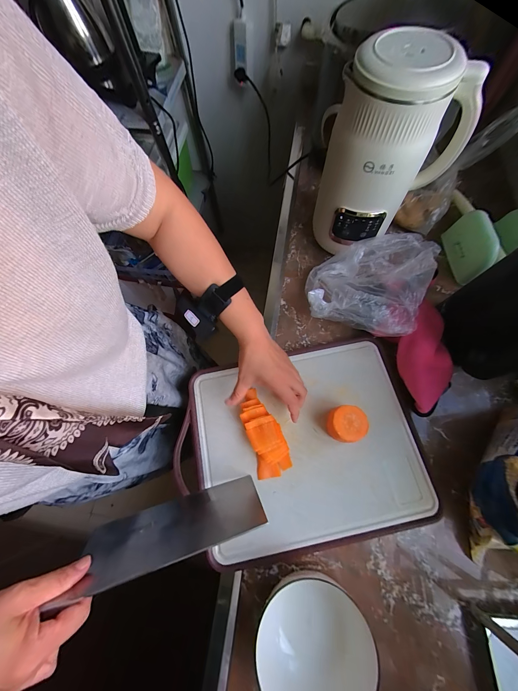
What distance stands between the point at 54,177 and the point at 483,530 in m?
0.61

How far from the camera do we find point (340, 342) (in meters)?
0.48

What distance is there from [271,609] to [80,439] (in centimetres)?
32.1

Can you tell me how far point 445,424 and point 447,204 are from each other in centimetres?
47.3

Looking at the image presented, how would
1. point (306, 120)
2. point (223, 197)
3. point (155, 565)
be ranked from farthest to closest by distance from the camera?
point (223, 197) > point (306, 120) > point (155, 565)

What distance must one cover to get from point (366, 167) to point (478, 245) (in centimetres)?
30.4

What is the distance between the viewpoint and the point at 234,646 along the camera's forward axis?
342 mm

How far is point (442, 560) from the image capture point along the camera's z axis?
0.37 metres

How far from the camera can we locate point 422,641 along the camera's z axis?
337mm

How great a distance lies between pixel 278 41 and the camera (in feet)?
2.63

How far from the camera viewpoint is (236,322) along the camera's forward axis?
35.7cm

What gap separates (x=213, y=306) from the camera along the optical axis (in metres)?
0.35

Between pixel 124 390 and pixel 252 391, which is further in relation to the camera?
pixel 252 391

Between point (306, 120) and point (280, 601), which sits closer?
point (280, 601)

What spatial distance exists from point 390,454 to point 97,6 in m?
1.23

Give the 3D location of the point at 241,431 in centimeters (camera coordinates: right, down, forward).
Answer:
(-2.9, 14.6, 42.5)

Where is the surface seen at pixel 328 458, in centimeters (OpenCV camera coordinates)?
(11.3, 18.4, 40.5)

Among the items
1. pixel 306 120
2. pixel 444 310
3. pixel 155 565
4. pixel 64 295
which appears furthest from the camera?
pixel 306 120

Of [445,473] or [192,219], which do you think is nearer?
[192,219]

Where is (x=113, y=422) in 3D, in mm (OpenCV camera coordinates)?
(-163, 86, 278)

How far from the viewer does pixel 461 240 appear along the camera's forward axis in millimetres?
521

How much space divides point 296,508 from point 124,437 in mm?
272

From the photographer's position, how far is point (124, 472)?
381mm
